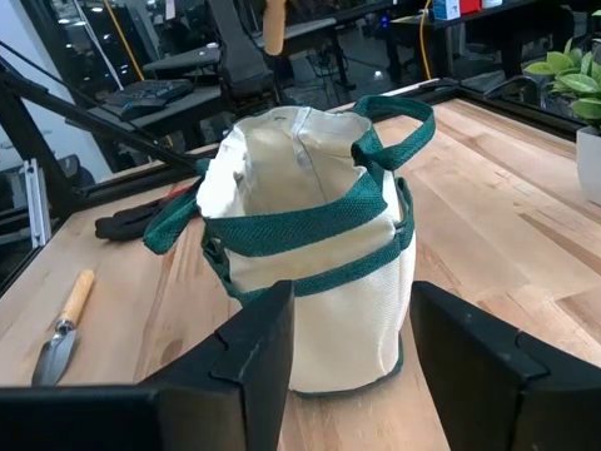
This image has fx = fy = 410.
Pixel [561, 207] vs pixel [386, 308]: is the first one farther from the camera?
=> yes
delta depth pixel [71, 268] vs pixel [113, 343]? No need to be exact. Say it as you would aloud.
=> seventeen centimetres
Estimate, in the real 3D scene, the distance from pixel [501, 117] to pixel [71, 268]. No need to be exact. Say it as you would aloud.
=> sixty-five centimetres
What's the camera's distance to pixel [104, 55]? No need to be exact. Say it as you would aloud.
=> three hundred four centimetres
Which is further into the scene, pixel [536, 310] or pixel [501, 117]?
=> pixel [501, 117]
